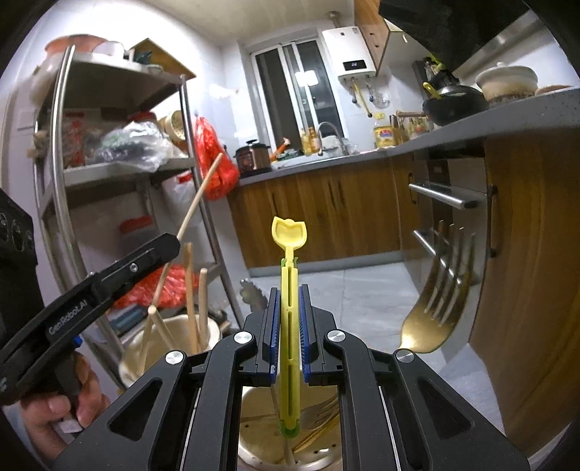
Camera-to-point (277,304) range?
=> I'd say 10.6cm.
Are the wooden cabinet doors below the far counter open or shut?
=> They are shut.
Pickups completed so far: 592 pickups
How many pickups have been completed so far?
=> 592 pickups
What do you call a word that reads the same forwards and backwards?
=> A word that reads the same in both directions is called a palindrome.
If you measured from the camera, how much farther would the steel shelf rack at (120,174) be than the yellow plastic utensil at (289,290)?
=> 32.1cm more distance.
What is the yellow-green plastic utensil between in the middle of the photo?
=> It is between the two black gripper fingers.
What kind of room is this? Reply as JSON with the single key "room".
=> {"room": "kitchen"}
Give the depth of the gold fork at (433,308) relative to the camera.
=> I'd say 8.2cm.
